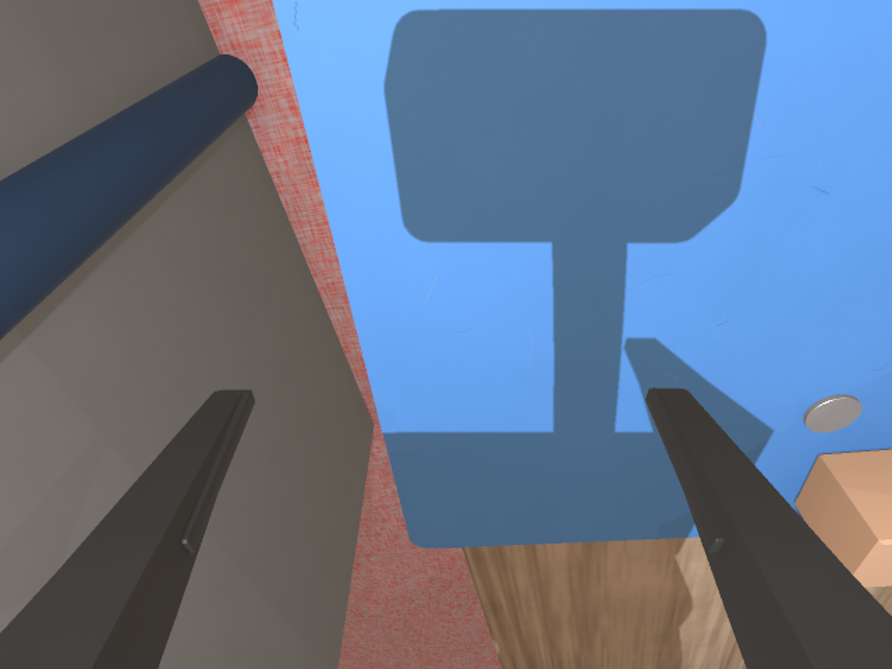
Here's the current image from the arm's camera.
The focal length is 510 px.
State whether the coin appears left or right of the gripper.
right
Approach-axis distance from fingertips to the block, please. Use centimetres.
2.1
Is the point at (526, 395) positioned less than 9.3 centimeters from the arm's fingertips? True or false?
true
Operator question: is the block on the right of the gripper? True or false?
true
